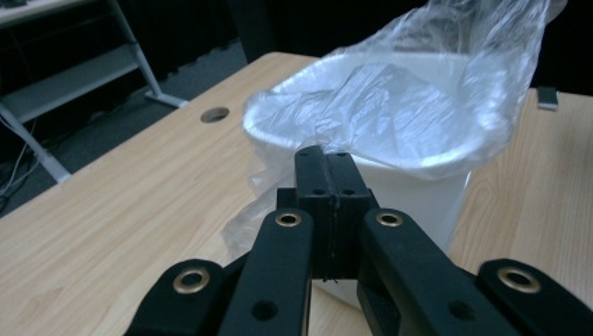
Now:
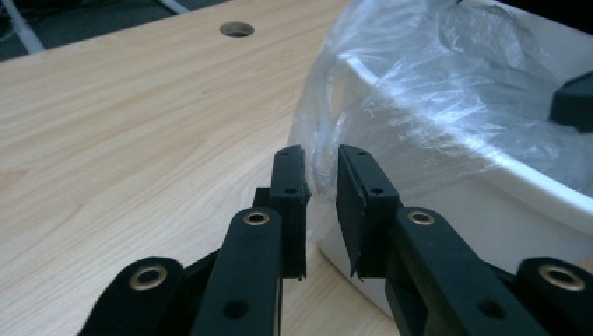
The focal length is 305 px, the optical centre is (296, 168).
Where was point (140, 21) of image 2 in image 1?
[141, 121]
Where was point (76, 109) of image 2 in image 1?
[94, 223]
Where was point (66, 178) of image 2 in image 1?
[94, 285]
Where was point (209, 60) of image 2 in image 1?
[196, 149]
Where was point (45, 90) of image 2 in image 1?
[67, 214]
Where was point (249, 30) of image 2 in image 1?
[225, 111]
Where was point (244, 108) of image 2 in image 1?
[231, 182]
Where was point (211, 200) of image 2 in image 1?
hidden
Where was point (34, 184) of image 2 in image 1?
[69, 297]
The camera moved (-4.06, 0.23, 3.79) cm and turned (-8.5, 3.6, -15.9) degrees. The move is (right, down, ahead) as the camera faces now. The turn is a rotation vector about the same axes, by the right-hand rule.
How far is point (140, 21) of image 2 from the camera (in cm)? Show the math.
Match in image 1: (141, 121)
Lens distortion: small
Without the rotation = (141, 121) rotated by (8.5, -3.6, 15.9) degrees = (135, 24)
Disparity in x = 135 − 140 = -5 px, too small to triangulate
Estimated depth ≈ 176.0 cm
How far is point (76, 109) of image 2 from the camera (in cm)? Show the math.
Match in image 1: (94, 223)
Lens distortion: small
Without the rotation = (94, 223) rotated by (8.5, -3.6, 15.9) degrees = (64, 117)
Disparity in x = 64 − 76 = -12 px
Pixels from centre = 64 − 296 = -232 px
Depth = (focal length × move right − pixels from centre × move ahead) / disparity = (305 × (-4.06) − (-232) × 3.79) / (-12) = (-1238.3 − (-879.28)) / (-12) = -359.02 / (-12) = 29.9 cm
